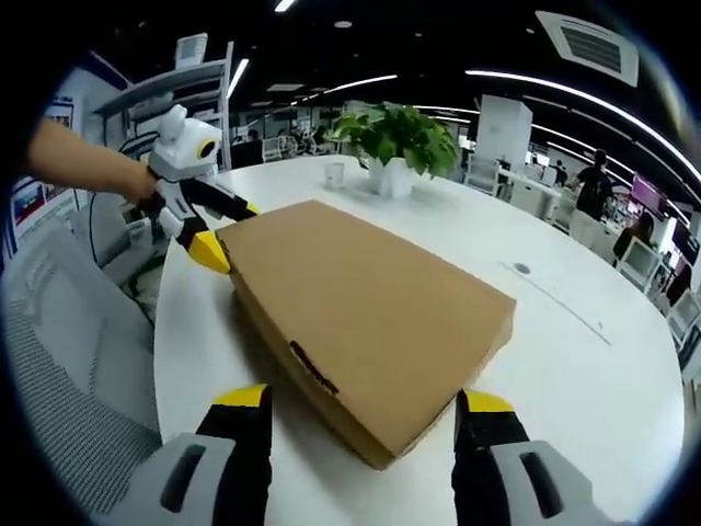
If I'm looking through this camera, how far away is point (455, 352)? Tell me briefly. Estimated at 11.2 cm.
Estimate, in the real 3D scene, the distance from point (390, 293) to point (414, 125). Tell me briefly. Roughly 57.0 cm in a straight line.
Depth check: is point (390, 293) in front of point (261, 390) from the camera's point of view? no
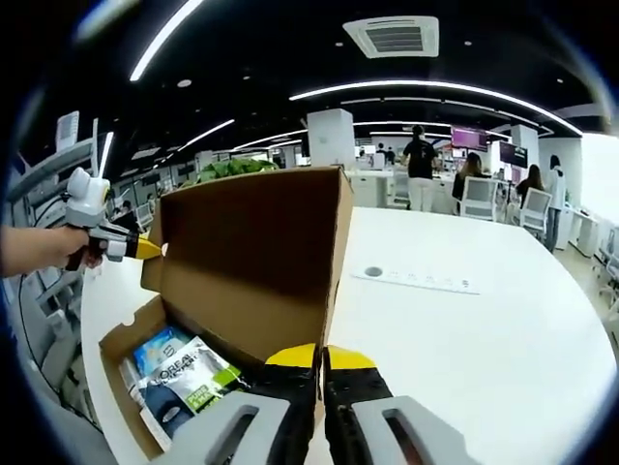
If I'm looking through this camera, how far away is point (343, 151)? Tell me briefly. Estimated at 487.5 cm.
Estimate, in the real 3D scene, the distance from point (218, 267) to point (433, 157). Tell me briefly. Roughly 280.5 cm in a straight line.
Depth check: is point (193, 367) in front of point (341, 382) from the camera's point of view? no
